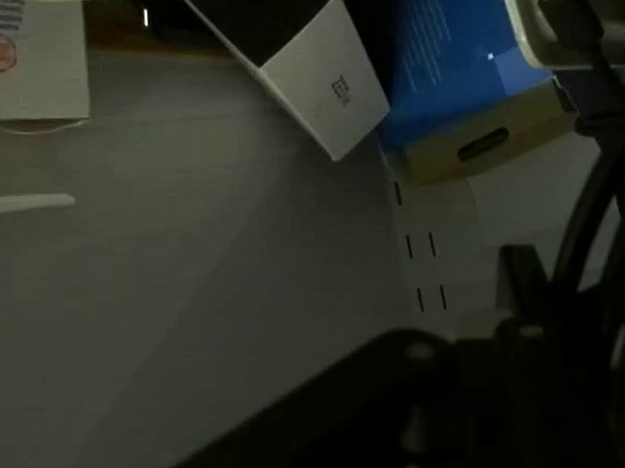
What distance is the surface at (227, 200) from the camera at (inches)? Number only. 17.8
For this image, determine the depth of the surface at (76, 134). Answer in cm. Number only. 37.7
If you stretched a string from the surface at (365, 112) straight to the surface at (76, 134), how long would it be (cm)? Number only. 14.6
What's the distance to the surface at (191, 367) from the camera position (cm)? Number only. 42.0
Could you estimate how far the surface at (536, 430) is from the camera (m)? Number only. 0.088
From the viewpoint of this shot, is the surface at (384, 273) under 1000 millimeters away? Yes.
